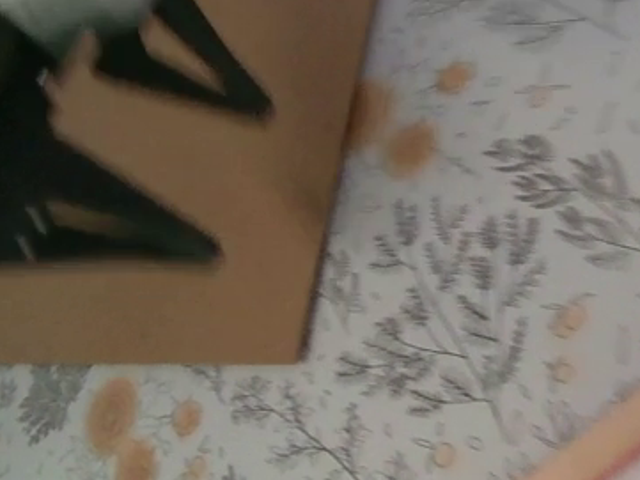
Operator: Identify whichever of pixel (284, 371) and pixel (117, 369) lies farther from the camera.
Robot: Pixel (117, 369).
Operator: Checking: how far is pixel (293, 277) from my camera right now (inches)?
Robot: 14.1 in.
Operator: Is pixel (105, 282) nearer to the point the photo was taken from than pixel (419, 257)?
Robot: No.
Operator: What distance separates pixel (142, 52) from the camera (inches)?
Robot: 13.7 in.
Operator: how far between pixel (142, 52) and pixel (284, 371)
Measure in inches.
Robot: 5.8 in.
